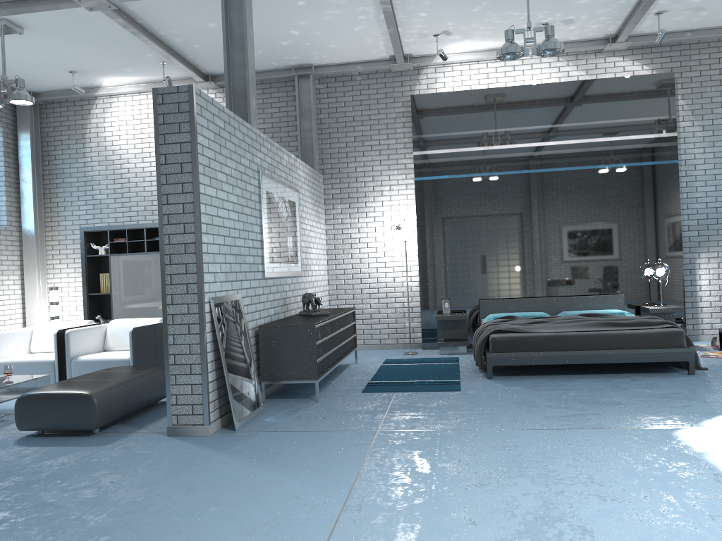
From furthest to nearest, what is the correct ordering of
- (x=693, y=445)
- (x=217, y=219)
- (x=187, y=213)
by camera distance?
(x=217, y=219), (x=187, y=213), (x=693, y=445)

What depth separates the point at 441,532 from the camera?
2639 millimetres

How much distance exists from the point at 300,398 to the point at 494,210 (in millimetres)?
4119

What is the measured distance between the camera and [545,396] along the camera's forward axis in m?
5.24

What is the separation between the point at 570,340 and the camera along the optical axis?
6.04m

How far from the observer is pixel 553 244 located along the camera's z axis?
8290mm

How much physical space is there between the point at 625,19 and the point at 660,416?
5.21 m

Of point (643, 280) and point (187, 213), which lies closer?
point (187, 213)

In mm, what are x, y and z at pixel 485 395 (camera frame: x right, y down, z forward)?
(1070, 1076, 5376)

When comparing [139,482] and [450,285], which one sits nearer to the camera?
[139,482]

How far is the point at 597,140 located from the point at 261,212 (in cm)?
481

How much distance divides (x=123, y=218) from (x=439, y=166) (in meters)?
4.74

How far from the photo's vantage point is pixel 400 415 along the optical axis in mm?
4790

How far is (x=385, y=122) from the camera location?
8760 millimetres

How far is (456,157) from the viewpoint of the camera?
27.8ft

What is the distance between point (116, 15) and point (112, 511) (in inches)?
208

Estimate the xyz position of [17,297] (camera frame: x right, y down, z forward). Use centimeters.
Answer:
(-506, 40, 923)

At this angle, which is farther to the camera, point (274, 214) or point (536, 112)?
point (536, 112)

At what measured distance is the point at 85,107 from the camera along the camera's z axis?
9416 millimetres

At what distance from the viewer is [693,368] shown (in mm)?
5849

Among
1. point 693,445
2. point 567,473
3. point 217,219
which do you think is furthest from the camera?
point 217,219

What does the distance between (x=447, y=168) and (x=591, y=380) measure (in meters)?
3.70

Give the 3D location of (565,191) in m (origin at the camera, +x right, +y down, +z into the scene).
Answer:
(2.71, -1.05, 8.26)
